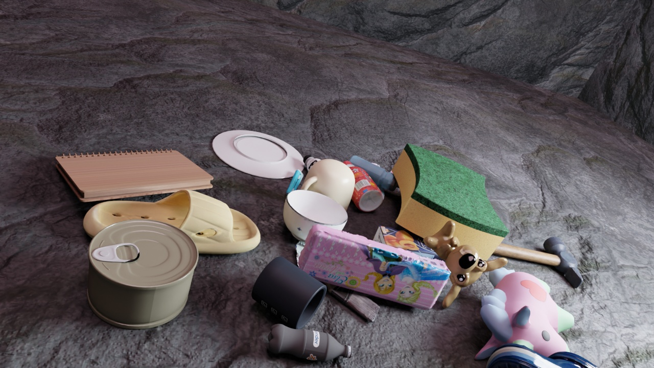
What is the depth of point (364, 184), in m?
0.973
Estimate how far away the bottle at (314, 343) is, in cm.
60.4
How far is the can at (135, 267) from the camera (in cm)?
59.8
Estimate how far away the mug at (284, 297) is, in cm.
66.4
